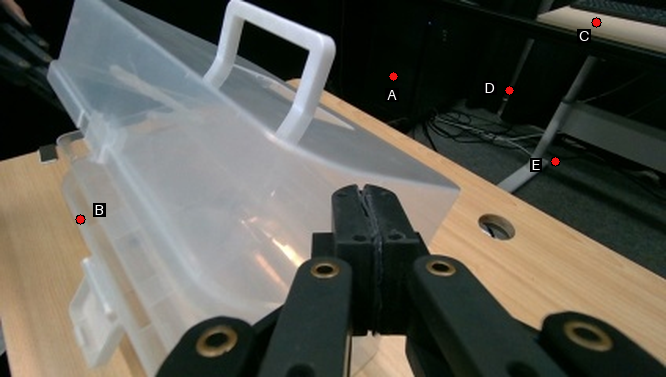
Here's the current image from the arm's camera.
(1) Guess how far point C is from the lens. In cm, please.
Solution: 102
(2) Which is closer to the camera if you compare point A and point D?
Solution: point A
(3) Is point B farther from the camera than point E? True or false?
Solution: false
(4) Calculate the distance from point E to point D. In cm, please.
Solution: 50
